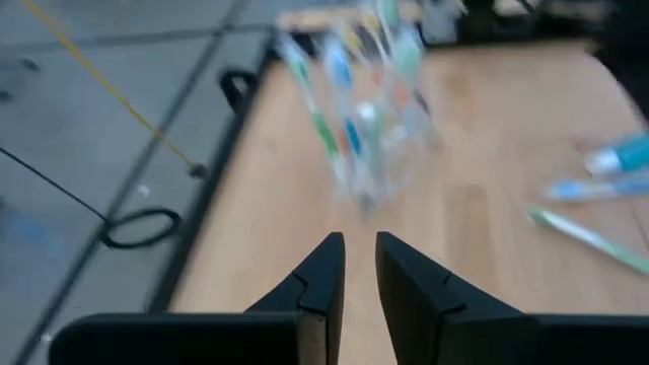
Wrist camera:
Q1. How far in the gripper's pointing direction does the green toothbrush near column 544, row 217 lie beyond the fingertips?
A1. Around 22.0 centimeters.

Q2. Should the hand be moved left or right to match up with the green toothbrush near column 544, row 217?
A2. Right.

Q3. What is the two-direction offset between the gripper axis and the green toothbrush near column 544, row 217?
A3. 22.1 centimeters to the right, 9.5 centimeters down.

